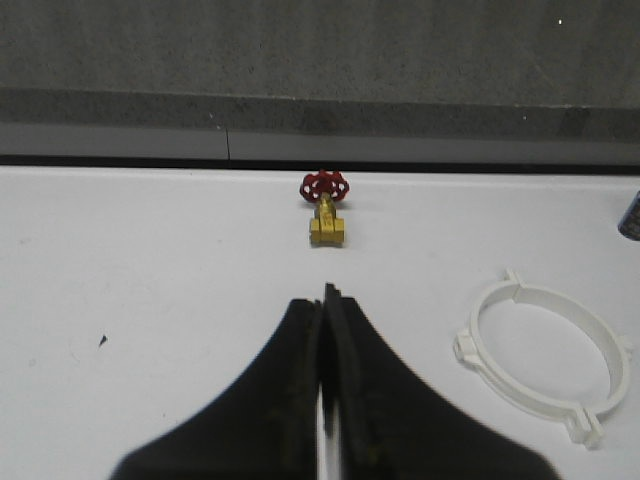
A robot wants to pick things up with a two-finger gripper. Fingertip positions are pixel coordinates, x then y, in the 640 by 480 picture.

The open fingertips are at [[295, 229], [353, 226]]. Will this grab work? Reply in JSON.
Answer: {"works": true}

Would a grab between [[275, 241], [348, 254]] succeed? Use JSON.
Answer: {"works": false, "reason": "slips"}

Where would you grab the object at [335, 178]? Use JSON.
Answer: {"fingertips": [[296, 219], [348, 206]]}

